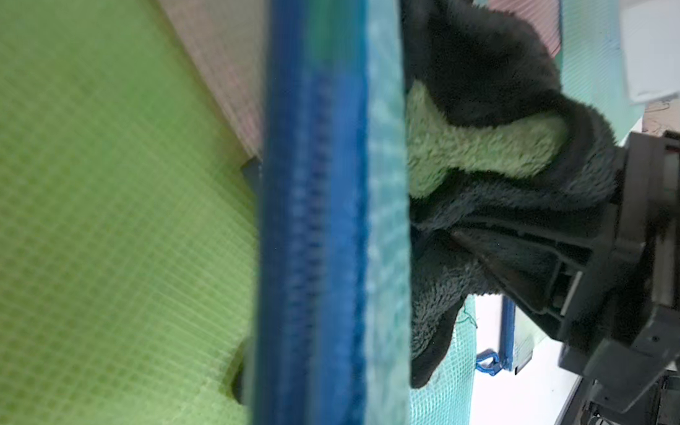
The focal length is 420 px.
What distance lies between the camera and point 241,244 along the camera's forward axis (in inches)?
5.58

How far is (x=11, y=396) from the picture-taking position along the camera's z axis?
0.350 feet

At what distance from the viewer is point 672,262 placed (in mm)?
132

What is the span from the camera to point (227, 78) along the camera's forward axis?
13.3 cm

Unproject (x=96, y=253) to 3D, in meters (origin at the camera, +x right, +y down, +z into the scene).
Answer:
(-0.059, 0.010, 0.115)

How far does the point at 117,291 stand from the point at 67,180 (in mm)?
28

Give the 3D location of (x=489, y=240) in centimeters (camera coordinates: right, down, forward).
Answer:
(6.4, 1.2, 16.9)

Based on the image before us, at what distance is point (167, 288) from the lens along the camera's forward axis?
12.7 centimetres

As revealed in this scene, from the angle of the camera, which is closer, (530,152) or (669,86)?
(669,86)

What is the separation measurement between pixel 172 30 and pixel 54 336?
0.255ft

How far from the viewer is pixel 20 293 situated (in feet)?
0.348

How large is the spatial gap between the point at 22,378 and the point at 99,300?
22mm

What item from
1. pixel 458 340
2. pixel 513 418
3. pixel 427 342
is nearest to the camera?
pixel 427 342

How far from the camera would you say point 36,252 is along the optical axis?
0.107 m

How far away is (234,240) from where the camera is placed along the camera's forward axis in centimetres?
14.0

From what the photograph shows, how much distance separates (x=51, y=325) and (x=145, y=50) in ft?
0.221

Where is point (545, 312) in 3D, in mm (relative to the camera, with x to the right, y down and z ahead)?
(93, 42, 172)

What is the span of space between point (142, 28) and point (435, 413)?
214 mm

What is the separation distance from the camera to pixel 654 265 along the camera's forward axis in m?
0.132

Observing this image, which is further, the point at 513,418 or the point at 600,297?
the point at 513,418

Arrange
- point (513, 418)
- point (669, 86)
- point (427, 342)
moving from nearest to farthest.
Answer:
point (669, 86) < point (427, 342) < point (513, 418)

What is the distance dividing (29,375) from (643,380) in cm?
19.6

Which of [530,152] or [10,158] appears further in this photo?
[530,152]
